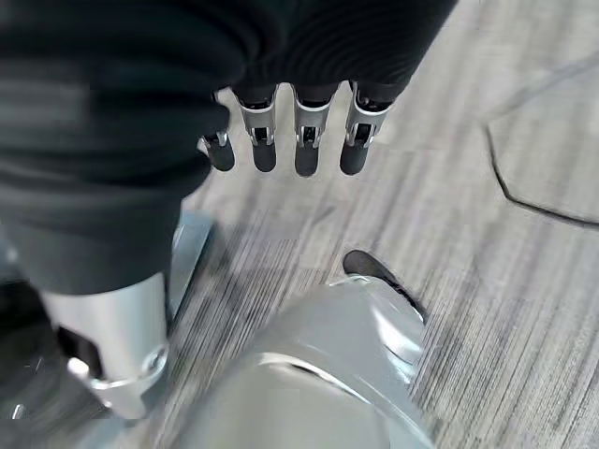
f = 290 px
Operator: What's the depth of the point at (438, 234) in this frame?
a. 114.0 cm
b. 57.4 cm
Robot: b
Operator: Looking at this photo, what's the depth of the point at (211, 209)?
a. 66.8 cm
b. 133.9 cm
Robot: a
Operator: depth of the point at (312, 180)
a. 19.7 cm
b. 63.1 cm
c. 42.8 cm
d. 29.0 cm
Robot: b
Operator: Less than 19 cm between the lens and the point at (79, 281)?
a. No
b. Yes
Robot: b
